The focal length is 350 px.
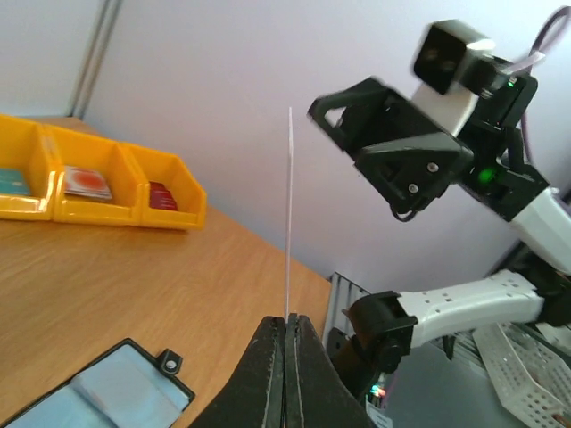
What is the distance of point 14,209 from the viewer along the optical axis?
0.432 meters

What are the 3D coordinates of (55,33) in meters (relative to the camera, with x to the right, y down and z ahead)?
(-0.443, -0.347, 0.674)

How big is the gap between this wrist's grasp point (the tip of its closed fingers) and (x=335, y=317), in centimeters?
59.9

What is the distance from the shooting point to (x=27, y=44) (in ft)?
2.084

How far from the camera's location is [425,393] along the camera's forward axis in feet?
1.971

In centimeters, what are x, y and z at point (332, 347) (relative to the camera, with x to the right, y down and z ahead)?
(8.2, 22.4, 57.5)

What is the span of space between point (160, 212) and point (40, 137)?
20.1 centimetres

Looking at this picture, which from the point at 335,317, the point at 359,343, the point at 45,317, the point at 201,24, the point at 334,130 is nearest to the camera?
the point at 334,130

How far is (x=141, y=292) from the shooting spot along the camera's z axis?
0.470 metres

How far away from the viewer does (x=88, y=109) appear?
2.706 ft

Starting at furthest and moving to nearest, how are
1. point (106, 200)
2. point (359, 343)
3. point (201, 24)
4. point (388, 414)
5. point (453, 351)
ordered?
point (453, 351) → point (201, 24) → point (106, 200) → point (388, 414) → point (359, 343)

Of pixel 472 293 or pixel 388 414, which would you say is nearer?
pixel 472 293

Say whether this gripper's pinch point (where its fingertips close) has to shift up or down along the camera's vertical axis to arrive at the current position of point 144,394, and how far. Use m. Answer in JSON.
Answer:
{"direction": "down", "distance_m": 0.150}

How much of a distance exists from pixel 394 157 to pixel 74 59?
2.596ft

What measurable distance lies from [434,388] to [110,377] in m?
0.551

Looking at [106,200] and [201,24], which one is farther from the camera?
[201,24]

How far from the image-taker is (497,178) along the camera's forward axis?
0.344 metres

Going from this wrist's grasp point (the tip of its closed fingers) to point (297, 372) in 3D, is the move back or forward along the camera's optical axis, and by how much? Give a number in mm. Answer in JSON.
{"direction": "back", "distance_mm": 29}

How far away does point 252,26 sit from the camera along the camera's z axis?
696 mm

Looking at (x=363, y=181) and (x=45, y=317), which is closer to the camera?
(x=45, y=317)

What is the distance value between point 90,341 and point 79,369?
0.036m

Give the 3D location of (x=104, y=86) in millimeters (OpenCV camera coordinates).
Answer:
(-411, -290, 800)

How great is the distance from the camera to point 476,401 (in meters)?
0.661

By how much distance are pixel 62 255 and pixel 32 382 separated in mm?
178

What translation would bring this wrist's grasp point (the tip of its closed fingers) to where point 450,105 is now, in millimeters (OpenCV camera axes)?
(127, -114, 169)

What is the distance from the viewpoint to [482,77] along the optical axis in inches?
9.62

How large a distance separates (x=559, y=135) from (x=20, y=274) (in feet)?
2.849
